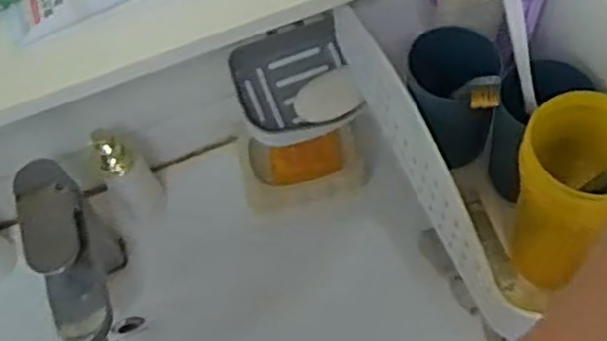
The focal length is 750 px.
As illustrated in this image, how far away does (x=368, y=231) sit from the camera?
0.84m

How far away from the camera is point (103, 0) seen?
48.8 cm

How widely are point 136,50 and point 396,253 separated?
0.46 metres

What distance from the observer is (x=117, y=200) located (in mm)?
773

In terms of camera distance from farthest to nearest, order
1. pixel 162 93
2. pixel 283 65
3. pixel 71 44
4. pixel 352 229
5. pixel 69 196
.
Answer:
pixel 352 229 → pixel 162 93 → pixel 283 65 → pixel 69 196 → pixel 71 44

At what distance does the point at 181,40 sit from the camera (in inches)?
19.67

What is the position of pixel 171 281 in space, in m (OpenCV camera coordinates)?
(-0.134, 0.112, 0.789)

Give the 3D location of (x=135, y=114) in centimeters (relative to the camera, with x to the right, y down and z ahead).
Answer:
(-16.4, -5.5, 75.2)

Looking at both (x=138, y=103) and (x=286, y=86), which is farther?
(x=138, y=103)

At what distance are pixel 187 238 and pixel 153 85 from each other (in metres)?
0.16

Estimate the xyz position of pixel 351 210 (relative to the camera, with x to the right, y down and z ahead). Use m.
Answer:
(0.053, 0.043, 0.823)

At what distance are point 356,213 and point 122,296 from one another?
25.4cm

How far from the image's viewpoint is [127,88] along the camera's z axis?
0.73m

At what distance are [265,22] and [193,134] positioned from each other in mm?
300

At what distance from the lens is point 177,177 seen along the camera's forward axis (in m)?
0.79

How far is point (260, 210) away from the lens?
779 millimetres

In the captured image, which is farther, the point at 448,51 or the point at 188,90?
the point at 188,90

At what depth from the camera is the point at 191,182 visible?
0.78m

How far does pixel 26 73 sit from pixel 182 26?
0.10m

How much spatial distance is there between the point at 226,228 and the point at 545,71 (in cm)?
41.6

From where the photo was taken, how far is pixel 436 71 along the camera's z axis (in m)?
0.50

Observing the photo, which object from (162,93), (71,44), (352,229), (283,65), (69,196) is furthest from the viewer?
(352,229)

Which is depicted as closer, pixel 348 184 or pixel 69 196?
pixel 69 196
